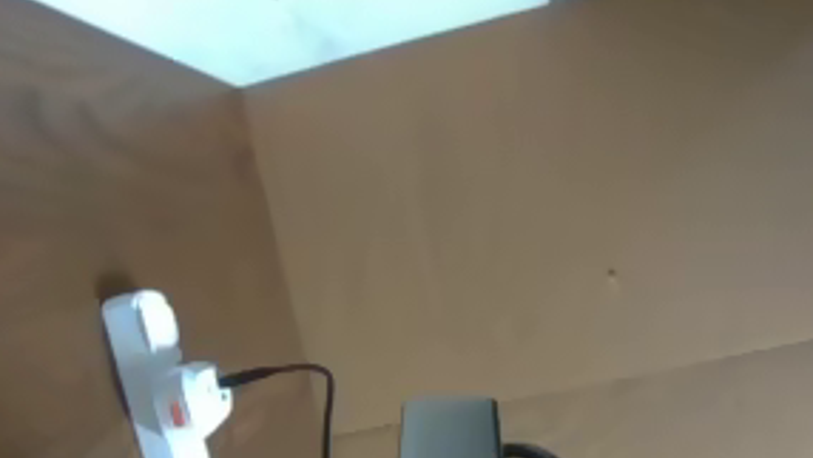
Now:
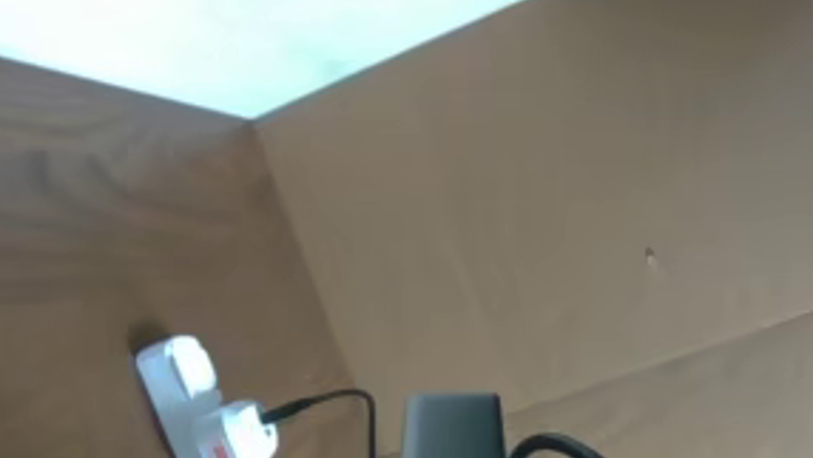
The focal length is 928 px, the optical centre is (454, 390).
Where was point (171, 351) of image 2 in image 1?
[138, 303]
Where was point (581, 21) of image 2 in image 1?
[574, 40]
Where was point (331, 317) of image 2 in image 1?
[293, 293]
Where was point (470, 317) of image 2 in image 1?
[430, 312]
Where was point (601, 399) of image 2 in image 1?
[546, 408]
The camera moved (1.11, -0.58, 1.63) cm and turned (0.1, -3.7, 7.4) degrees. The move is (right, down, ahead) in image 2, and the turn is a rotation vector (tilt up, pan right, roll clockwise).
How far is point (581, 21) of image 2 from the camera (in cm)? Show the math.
In image 1: (574, 40)
Lens distortion: small
Corrected for the turn = (574, 40) rotated by (-0.1, 3.7, -7.4) degrees = (589, 22)
Disparity in x = 589 − 581 = 8 px, too small to triangulate
Depth by eye ≈ 93.9 cm
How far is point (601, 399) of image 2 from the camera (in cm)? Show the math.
In image 1: (546, 408)
Lens distortion: small
Corrected for the turn = (546, 408) rotated by (-0.1, 3.7, -7.4) degrees = (609, 394)
Disparity in x = 609 − 601 = 8 px, too small to triangulate
Depth by eye ≈ 101.3 cm
